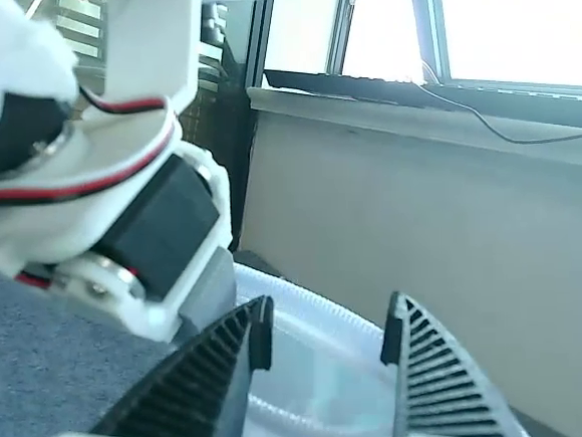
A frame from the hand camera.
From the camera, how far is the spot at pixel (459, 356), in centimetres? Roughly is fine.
Roughly 10 cm.

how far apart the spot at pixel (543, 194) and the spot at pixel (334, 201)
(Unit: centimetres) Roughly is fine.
Roughly 27 cm.

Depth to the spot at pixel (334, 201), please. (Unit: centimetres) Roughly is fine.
Roughly 62 cm.

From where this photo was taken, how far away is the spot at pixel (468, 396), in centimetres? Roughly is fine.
Roughly 9 cm.

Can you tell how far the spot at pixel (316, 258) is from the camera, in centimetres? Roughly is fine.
Roughly 64 cm.

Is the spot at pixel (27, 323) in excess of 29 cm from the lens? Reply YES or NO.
YES.

